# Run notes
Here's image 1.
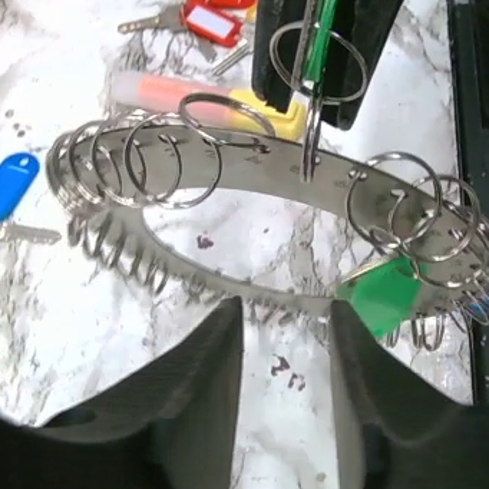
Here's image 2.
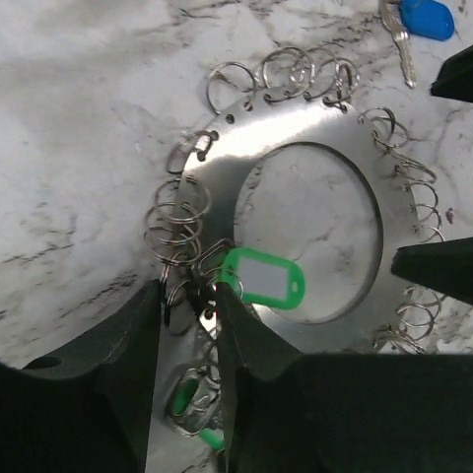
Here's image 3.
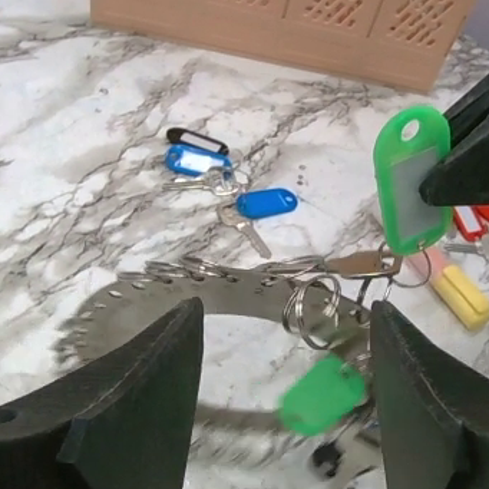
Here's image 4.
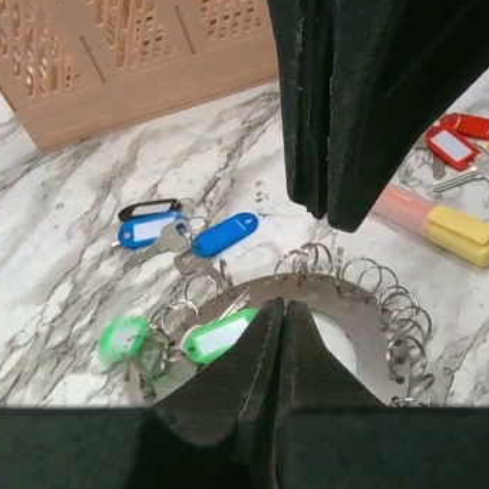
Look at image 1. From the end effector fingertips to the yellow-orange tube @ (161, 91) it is 23 cm.
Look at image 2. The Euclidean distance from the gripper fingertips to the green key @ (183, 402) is 5 cm.
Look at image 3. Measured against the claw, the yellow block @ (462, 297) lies right.
